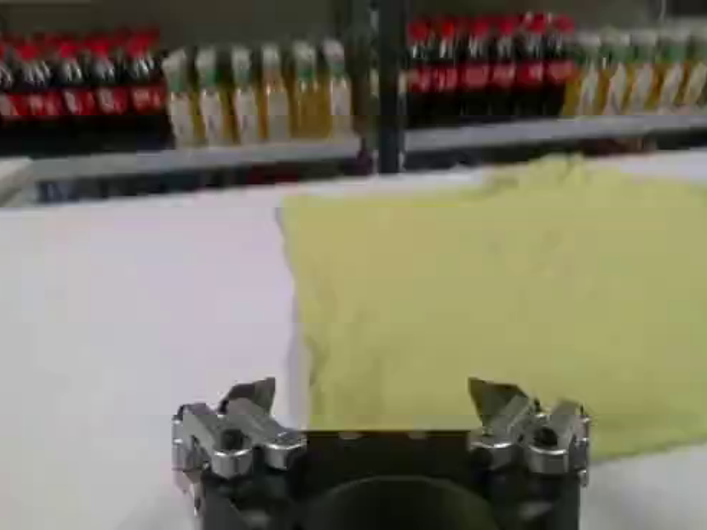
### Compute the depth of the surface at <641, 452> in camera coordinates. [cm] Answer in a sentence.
From the lens, the surface at <641, 452> is about 24.8 centimetres away.

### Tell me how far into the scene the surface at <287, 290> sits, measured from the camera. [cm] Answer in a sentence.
The surface at <287, 290> lies at roughly 40.4 centimetres from the camera.

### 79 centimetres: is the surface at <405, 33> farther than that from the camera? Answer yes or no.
yes

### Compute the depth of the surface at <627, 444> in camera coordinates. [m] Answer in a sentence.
Relative to the camera, the surface at <627, 444> sits at a depth of 0.250 metres.

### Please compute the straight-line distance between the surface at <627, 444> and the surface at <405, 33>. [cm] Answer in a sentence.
The surface at <627, 444> and the surface at <405, 33> sit about 94.6 centimetres from each other.

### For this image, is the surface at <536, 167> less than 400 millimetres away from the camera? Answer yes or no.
no

